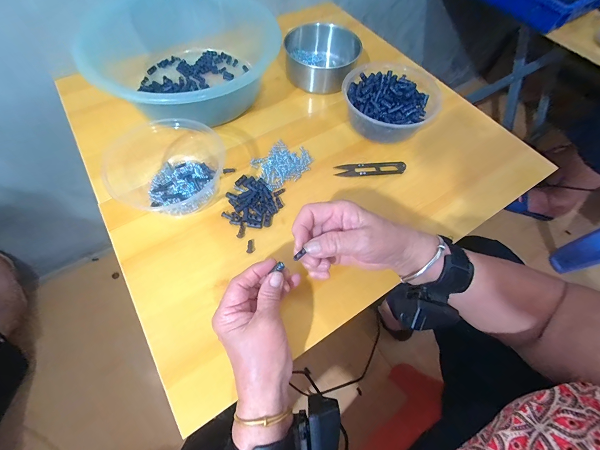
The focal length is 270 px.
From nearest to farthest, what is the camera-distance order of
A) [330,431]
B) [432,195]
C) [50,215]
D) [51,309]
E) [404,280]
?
[330,431], [404,280], [432,195], [50,215], [51,309]

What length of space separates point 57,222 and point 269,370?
2.313 ft

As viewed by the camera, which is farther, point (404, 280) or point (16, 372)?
point (16, 372)

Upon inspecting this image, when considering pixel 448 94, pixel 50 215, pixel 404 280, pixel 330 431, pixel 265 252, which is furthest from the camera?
pixel 50 215

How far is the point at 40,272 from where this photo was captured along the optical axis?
2.255 feet

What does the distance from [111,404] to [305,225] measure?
30.09 inches

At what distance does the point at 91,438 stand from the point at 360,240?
32.02 inches

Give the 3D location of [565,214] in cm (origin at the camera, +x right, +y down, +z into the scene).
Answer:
(79.2, -3.2, 79.2)

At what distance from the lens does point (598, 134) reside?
0.75 metres

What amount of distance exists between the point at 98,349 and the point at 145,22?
29.85 inches

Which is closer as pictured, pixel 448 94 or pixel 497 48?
pixel 448 94

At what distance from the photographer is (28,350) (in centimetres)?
64.9

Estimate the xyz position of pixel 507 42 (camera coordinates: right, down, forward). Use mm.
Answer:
(536, -471, 686)

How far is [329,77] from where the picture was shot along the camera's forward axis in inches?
17.64

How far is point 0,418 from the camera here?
22.91 inches

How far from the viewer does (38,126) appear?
1.627ft

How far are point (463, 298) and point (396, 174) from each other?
0.587 feet

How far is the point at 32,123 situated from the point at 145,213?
1.241 feet

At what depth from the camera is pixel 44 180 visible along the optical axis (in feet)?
1.84

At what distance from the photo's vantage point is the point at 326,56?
1.578 feet

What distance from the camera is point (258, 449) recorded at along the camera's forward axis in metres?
0.21

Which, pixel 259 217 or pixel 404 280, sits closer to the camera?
pixel 404 280

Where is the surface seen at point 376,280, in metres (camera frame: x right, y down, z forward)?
(0.087, 0.064, 0.304)
